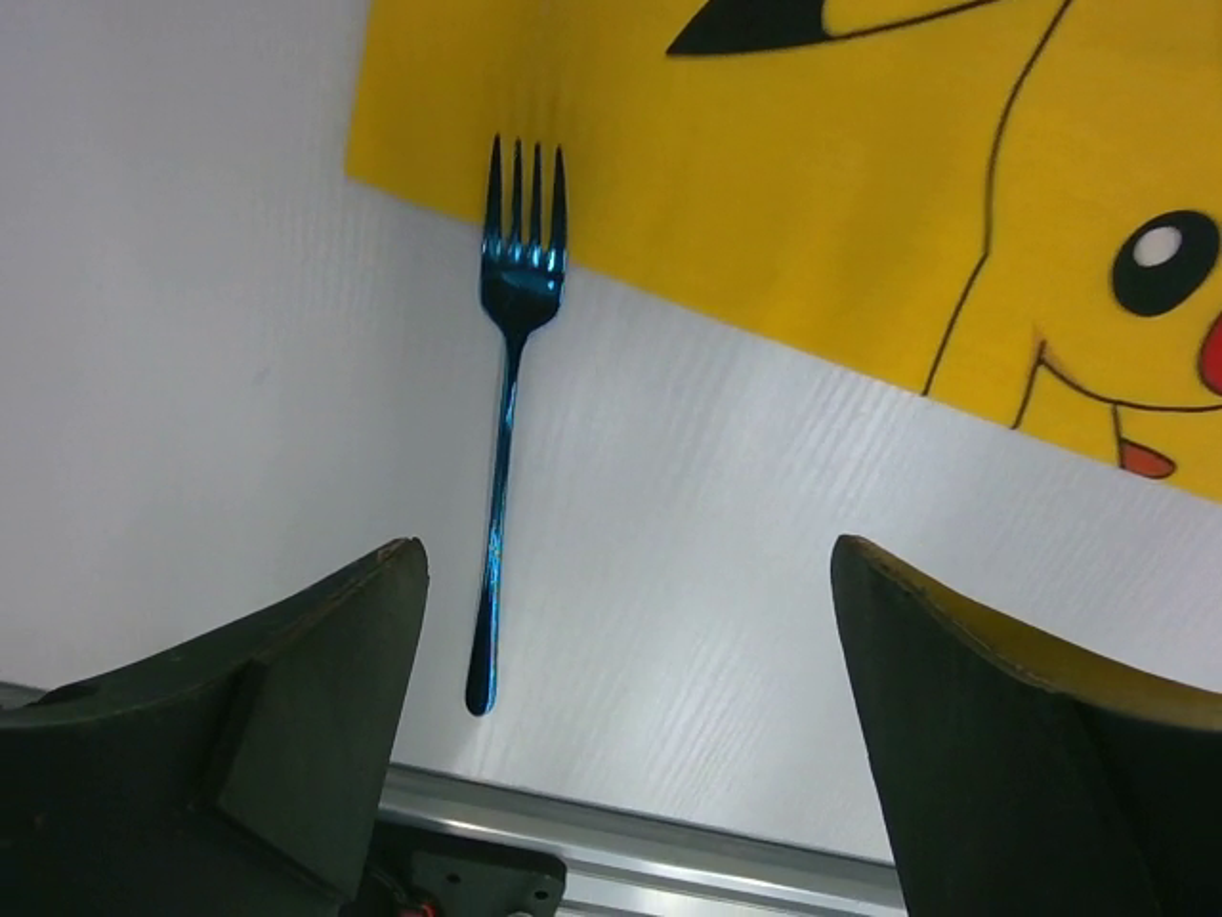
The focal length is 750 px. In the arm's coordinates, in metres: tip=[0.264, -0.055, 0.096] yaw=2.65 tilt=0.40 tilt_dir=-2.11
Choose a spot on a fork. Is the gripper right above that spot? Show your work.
Fork: pixel (520, 272)
Spot straight below the gripper: (622, 389)
Offset right in the image ≈ -0.028 m
Offset up in the image ≈ 0.037 m
Image right, in the arm's axes = (cos(yaw), sin(yaw)) = (cos(2.65), sin(2.65)) = (-0.882, 0.472)
Image up, in the arm's axes = (-sin(yaw), cos(yaw)) = (-0.472, -0.882)
Move = offset right × image right + offset up × image up = -0.028 × (-0.882, 0.472) + 0.037 × (-0.472, -0.882) = (0.007, -0.046) m
Target = tip + move = (0.264, -0.055) + (0.007, -0.046) = (0.271, -0.101) m
Length of the move = √(0.007² + (-0.046)²) = 0.047 m
Lined up (within 0.02 m)? 0.047 ≥ 0.02, so no
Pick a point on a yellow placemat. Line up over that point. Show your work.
Yellow placemat: pixel (951, 199)
Spot straight below the gripper: (622, 389)
Offset right in the image ≈ 0.090 m
Offset up in the image ≈ 0.055 m
Image right, in the arm's axes = (cos(yaw), sin(yaw)) = (cos(2.65), sin(2.65)) = (-0.882, 0.472)
Image up, in the arm's axes = (-sin(yaw), cos(yaw)) = (-0.472, -0.882)
Move = offset right × image right + offset up × image up = 0.090 × (-0.882, 0.472) + 0.055 × (-0.472, -0.882) = (-0.105, -0.006) m
Target = tip + move = (0.264, -0.055) + (-0.105, -0.006) = (0.159, -0.061) m
Length of the move = √((-0.105)² + (-0.006)²) = 0.105 m
Lined up before the move (within 0.02 m)? 0.105 ≥ 0.02, so no
